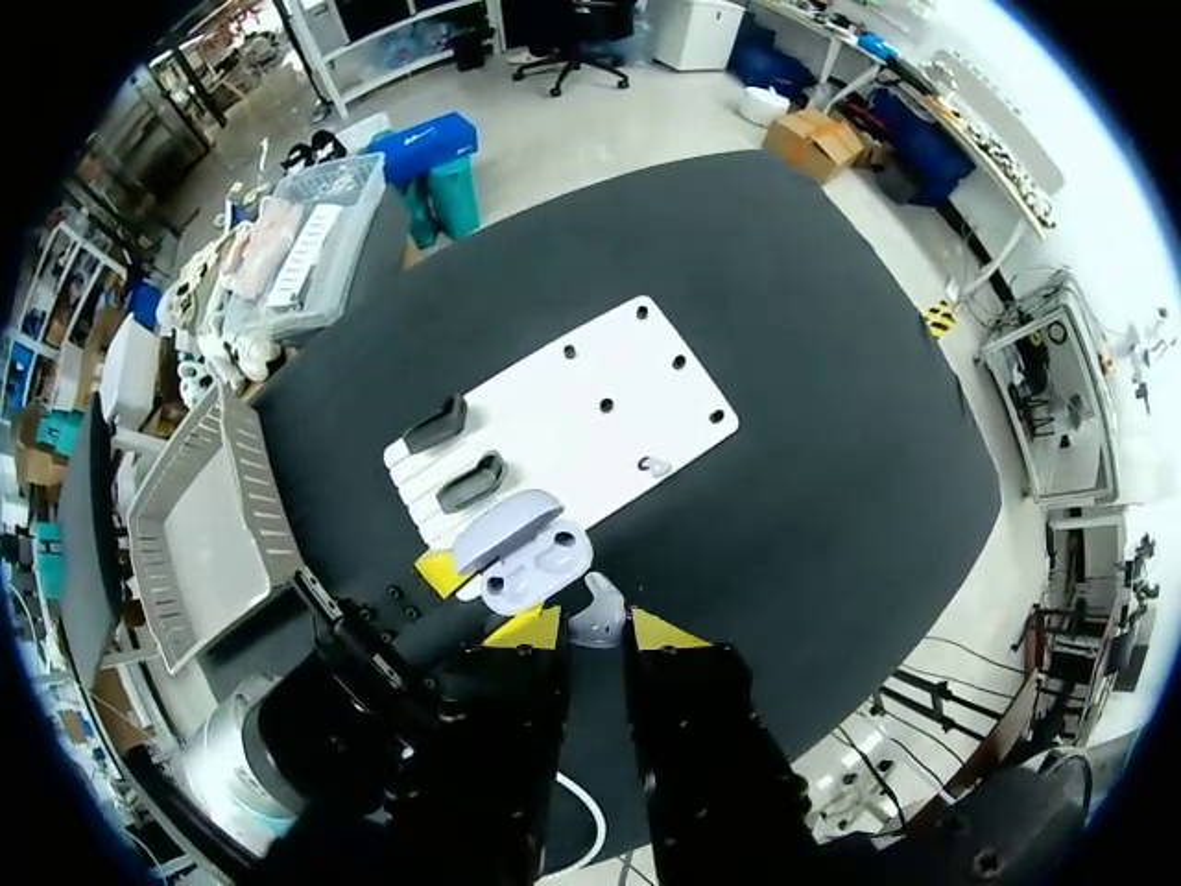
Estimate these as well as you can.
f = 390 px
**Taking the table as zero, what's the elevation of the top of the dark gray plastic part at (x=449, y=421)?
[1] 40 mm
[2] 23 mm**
[1] 40 mm

